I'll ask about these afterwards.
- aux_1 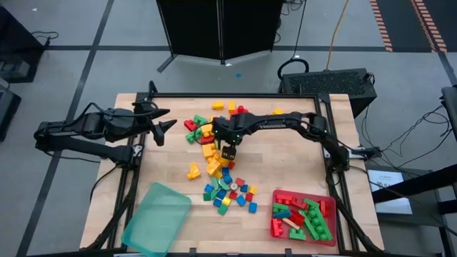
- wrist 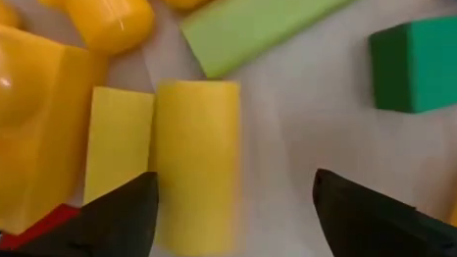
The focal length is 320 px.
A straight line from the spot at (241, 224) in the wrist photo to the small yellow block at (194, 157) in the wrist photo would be 4.8 cm long.
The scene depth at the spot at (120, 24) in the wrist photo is 10.8 cm.
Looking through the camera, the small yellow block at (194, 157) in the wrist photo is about 11.1 cm away.
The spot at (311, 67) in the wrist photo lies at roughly 13.6 cm from the camera.
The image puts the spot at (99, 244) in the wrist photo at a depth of 6.0 cm.
